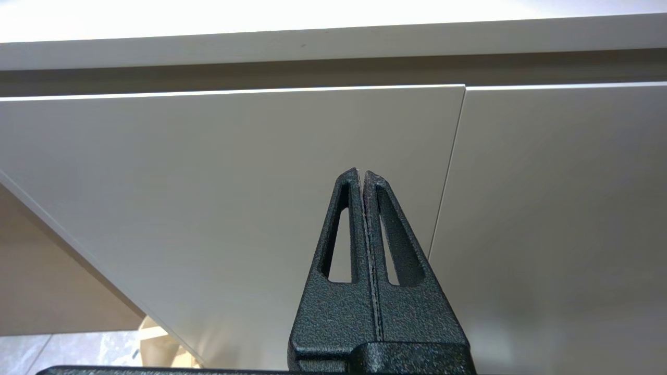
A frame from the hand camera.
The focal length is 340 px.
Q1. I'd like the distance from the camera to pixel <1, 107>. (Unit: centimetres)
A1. 32.3 centimetres

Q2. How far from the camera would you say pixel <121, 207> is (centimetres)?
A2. 43.5 centimetres

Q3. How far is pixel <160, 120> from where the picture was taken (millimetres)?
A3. 326 millimetres

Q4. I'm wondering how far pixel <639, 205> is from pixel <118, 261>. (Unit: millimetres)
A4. 705 millimetres

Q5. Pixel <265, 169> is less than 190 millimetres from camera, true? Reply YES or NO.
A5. NO

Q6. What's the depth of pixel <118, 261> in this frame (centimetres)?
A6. 54.4 centimetres

